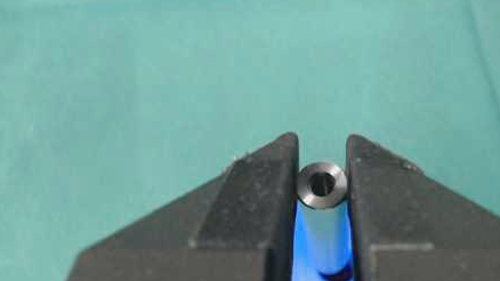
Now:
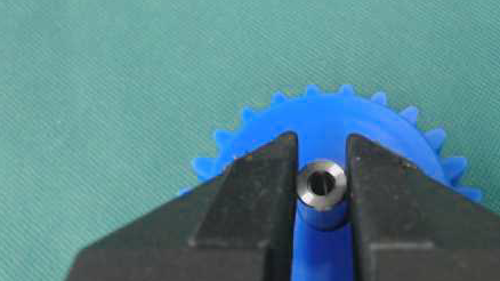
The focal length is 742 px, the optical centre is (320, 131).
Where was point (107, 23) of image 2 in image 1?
[167, 121]
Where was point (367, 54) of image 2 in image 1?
hidden
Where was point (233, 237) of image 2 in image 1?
on the gripper
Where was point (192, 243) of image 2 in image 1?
on the gripper
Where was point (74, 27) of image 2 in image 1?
[142, 124]
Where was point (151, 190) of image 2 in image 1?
hidden
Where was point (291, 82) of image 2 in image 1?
hidden
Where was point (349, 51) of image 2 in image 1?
hidden
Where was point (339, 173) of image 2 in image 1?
moved
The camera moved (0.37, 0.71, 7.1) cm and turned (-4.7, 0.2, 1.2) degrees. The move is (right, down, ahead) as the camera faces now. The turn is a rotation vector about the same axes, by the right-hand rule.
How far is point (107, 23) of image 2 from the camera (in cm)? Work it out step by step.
Match in image 1: (167, 121)
Lens distortion: small
Without the rotation = (167, 121) rotated by (4.7, -0.2, -1.2) degrees = (163, 63)
Parallax in x = 163 - 107 = 56 px
Pixels from centre = 163 - 320 = -157 px
Depth = (focal length * move right - pixels from centre * move ahead) / parallax = (742 * 0.37 - (-157) * 7.1) / 56 = (274.54 - (-1114.7)) / 56 = 1389.24 / 56 = 24.8 cm
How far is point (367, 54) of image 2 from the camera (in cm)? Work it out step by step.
Match in image 1: hidden, so can't triangulate
Estimated depth: about 24.1 cm
